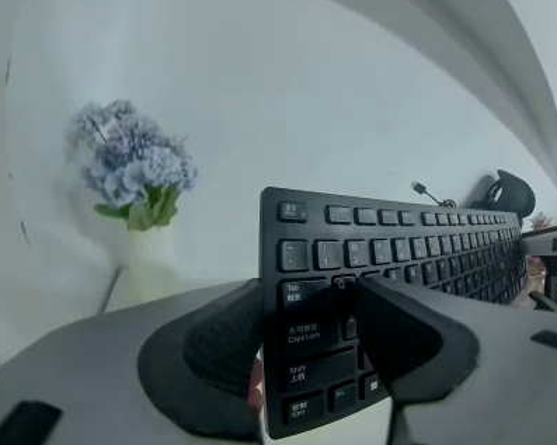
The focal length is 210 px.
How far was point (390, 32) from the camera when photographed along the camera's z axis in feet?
0.897

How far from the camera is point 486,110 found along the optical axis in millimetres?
426

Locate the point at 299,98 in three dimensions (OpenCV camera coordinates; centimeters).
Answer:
(3.2, -21.0, 32.0)

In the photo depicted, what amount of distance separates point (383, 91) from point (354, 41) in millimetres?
121

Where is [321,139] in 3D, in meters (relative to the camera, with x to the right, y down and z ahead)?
(0.080, -0.154, 0.369)

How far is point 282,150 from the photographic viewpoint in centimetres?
36.4

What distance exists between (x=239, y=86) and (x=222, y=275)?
384 mm

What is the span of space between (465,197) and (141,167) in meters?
0.907

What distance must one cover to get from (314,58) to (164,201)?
32.3 centimetres

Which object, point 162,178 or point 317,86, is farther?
point 317,86

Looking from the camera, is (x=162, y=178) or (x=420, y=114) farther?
(x=420, y=114)

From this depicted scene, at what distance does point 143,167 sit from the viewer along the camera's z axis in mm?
204

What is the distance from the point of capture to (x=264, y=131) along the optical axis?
33.8 centimetres

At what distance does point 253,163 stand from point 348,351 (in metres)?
0.323

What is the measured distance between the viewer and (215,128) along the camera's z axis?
318 mm

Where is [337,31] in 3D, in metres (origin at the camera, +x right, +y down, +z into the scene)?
(0.094, -0.329, 0.263)

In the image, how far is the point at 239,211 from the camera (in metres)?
0.408

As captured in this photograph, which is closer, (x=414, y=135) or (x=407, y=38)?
(x=407, y=38)

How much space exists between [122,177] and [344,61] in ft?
1.259

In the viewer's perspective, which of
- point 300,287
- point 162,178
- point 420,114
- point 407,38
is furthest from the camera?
point 420,114

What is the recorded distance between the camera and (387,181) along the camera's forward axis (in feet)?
1.515

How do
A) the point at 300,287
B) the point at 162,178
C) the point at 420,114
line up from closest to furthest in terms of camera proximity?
the point at 300,287 → the point at 162,178 → the point at 420,114

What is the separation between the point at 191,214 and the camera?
0.387 m
